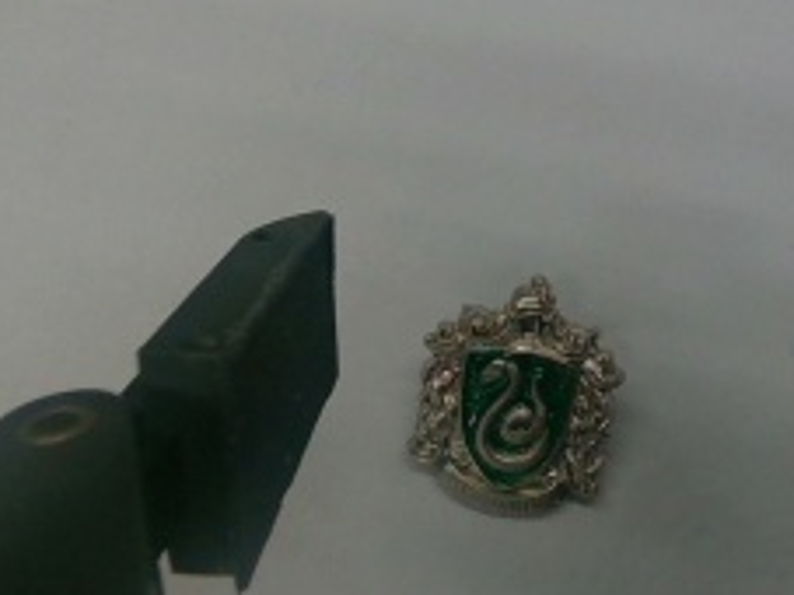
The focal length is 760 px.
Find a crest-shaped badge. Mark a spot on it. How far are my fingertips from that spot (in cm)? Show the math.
Where the fingertips would meet: at (559, 260), depth ≈ 11.2 cm
Crest-shaped badge: at (522, 379), depth ≈ 12.6 cm
Forward = object depth - fingertip depth = 12.6 - 11.2 = 1.4 cm
Right of the fingertips ≈ -0.5 cm
Down from the fingertips ≈ 2.1 cm
Distance = √(forward² + right² + down²) = √(1.4² + (-0.5)² + 2.1²) = 2.6 cm
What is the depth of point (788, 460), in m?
0.133
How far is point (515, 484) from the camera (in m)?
0.128
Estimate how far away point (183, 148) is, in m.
0.155
